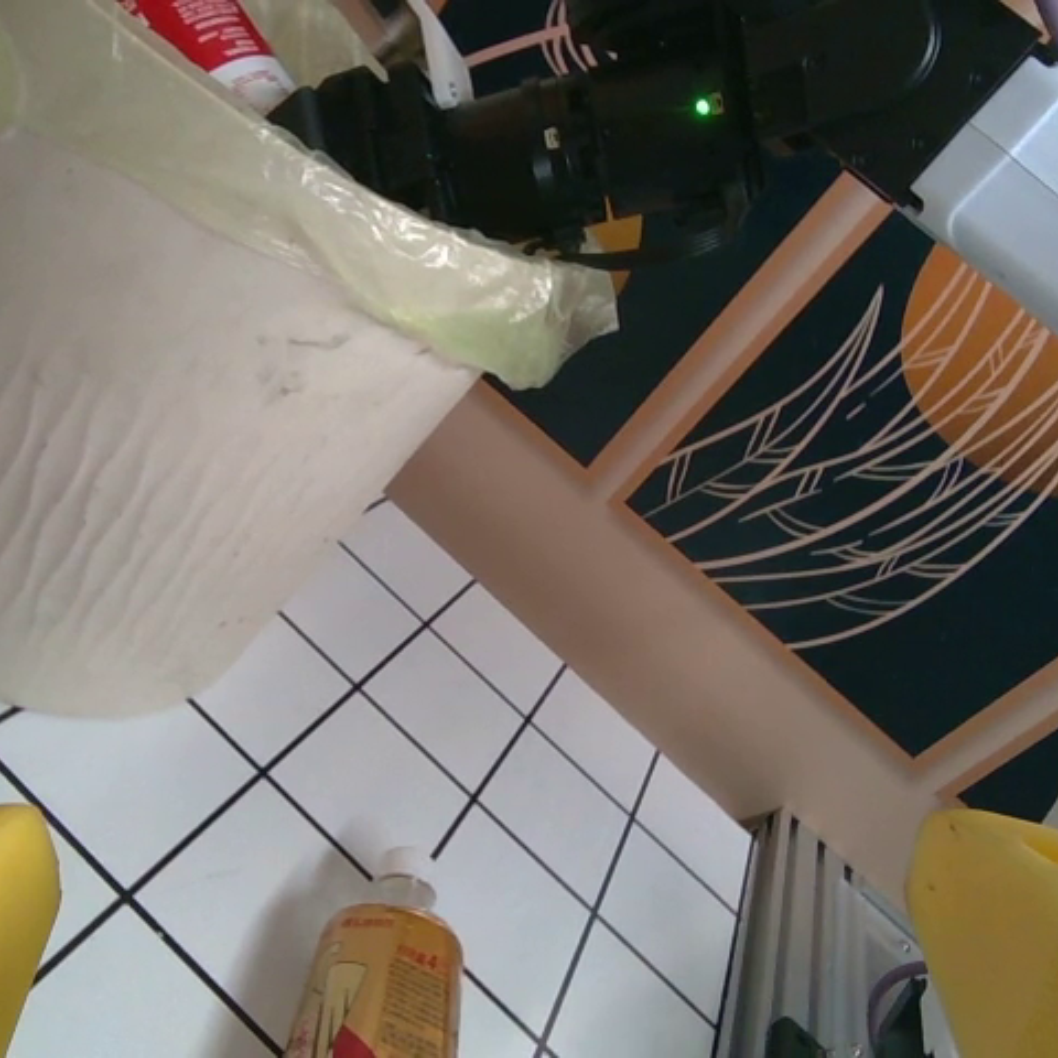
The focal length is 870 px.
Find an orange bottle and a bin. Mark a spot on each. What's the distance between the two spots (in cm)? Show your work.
Orange bottle: pixel (389, 970), depth ≈ 35.2 cm
Bin: pixel (102, 441), depth ≈ 30.7 cm
Difference across the image ≈ 23.1 cm
Depth difference = 35.2 - 30.7 = 4.5 cm
Distance = √(difference across the image² + depth difference²) = √(23.1² + 4.5²) = 23.5 cm
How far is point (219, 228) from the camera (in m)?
0.255
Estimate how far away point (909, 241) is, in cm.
58.4
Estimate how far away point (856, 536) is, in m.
0.658
